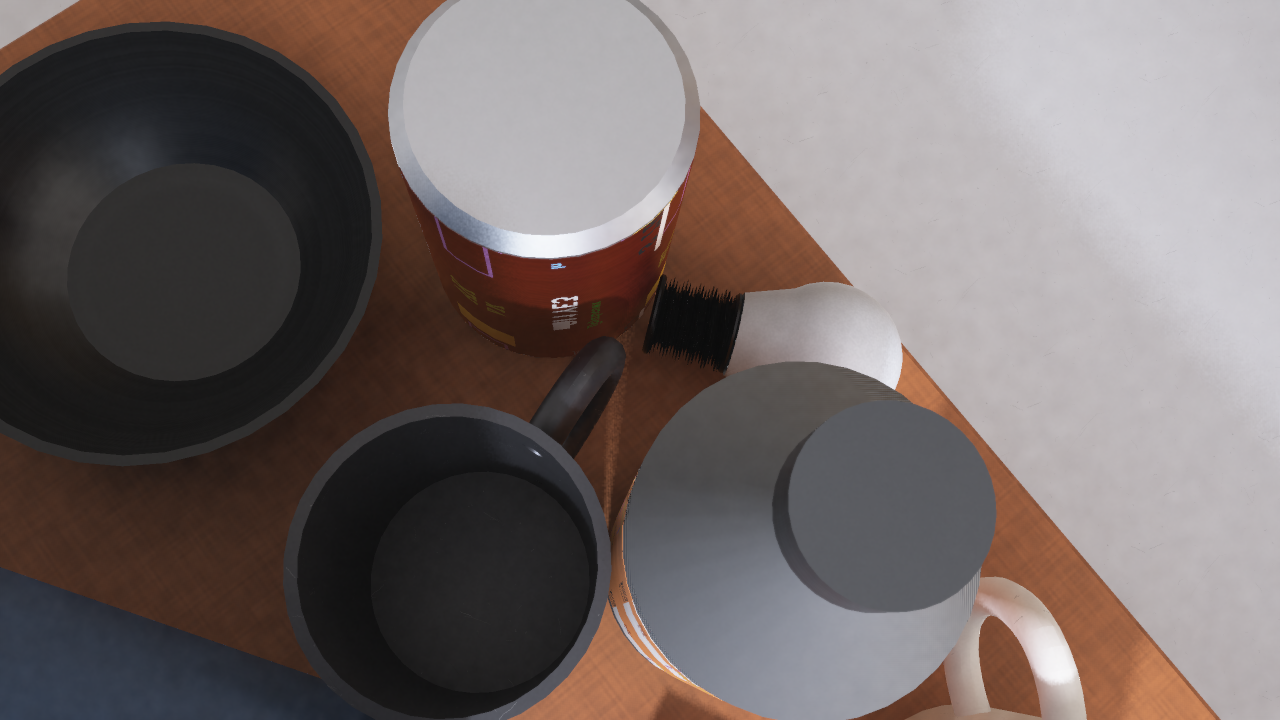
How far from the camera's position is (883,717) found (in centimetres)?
34.8

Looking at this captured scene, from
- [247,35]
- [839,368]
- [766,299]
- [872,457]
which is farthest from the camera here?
[247,35]

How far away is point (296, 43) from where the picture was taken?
1.266 feet

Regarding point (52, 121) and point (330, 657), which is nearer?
point (330, 657)

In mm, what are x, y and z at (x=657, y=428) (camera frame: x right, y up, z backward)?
(6, -22, -364)

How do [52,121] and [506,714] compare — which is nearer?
[506,714]

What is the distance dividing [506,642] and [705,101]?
849mm

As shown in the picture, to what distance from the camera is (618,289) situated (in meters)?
0.31

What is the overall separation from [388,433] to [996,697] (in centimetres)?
20.9

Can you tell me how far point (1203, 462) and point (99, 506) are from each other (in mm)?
994

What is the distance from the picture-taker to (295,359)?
34.5 centimetres

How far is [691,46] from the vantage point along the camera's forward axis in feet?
3.70

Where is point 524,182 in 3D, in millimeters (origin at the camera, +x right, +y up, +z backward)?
(-27, 41, -263)

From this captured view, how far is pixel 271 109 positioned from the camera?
1.170ft

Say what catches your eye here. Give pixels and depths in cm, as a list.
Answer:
- bottle [838, 527]: 16.1 cm
- can [546, 162]: 26.5 cm

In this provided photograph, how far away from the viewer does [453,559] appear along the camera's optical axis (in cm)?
34.7

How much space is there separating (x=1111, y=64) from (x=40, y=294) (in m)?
1.07

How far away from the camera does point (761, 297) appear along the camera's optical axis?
0.34 m
